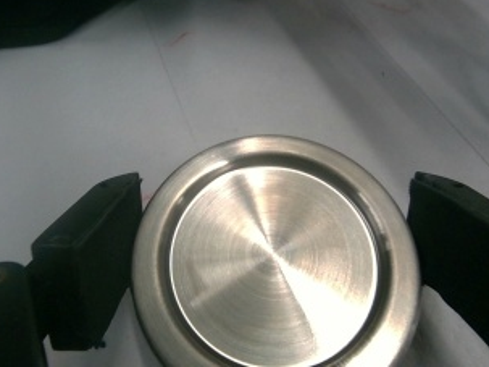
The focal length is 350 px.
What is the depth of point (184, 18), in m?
0.166
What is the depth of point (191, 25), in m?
0.163
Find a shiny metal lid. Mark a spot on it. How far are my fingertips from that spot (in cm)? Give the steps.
Where the fingertips would meet: at (270, 199), depth: about 11.2 cm
Shiny metal lid: at (275, 275), depth: about 7.5 cm
Forward = object depth - fingertip depth = 7.5 - 11.2 = -3.7 cm
Right of the fingertips: about -0.2 cm
Down from the fingertips: about 1.4 cm
Total distance = sqrt(forward^2 + right^2 + down^2) = sqrt((-3.7)^2 + (-0.2)^2 + 1.4^2) = 4.0 cm
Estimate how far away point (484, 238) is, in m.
0.065
